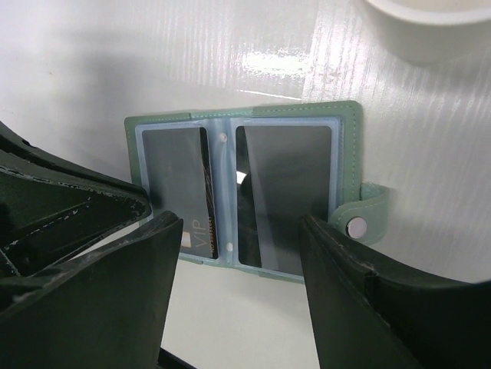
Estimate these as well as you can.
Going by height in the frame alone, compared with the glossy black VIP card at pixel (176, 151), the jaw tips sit lower.
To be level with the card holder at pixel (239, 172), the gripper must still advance 39 mm.
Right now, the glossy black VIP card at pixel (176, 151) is 75 mm from the gripper tips.
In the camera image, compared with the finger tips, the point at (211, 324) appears lower.
